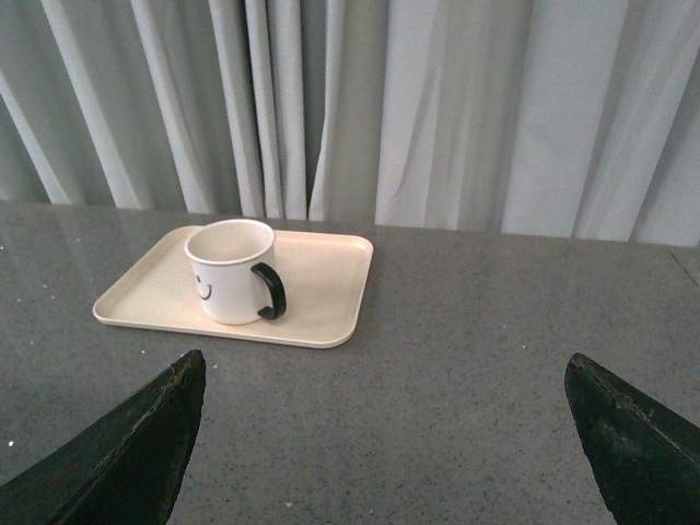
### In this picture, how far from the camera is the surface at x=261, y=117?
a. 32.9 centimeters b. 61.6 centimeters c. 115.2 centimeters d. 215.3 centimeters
b.

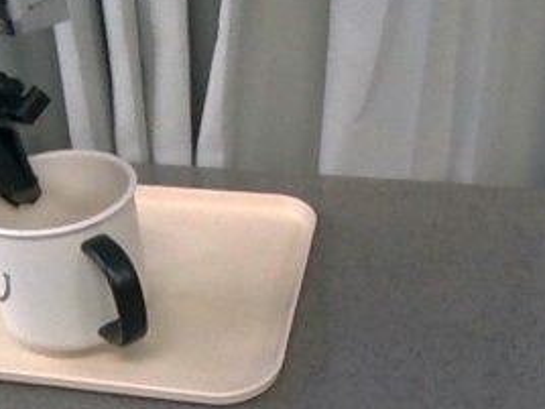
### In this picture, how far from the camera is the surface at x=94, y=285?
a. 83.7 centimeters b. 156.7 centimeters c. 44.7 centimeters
c.

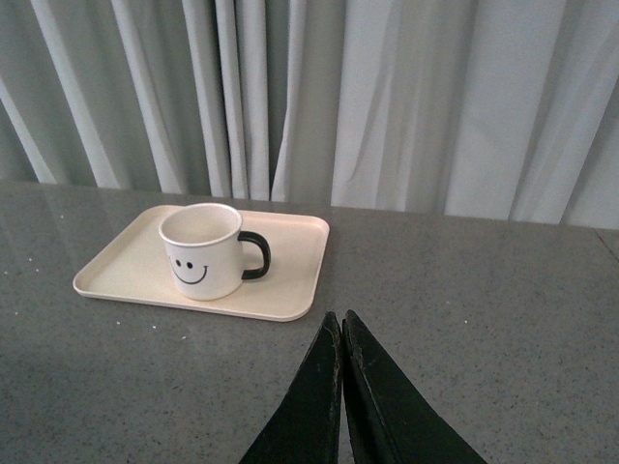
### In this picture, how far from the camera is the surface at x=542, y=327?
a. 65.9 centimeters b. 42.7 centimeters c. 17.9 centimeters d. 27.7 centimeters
b.

